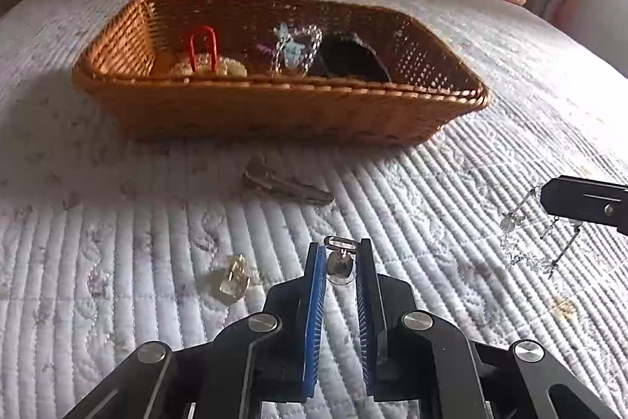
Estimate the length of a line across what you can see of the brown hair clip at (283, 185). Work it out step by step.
Real size ≈ 5.3 cm
Opposite edges: (245, 167), (324, 206)
Size in pixels = √((324 - 245)² + (206 - 167)²) = 88 px
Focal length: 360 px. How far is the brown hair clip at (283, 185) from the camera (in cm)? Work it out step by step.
Depth = focal length × real size / size in pixels = 360 × 5.3 / 88 = 21.7 cm
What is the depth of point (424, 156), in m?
0.282
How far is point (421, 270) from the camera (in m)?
0.194
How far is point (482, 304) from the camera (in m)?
0.181
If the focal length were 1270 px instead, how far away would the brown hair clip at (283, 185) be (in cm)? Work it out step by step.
Depth = focal length × real size / size in pixels = 1270 × 5.3 / 88 = 76.5 cm
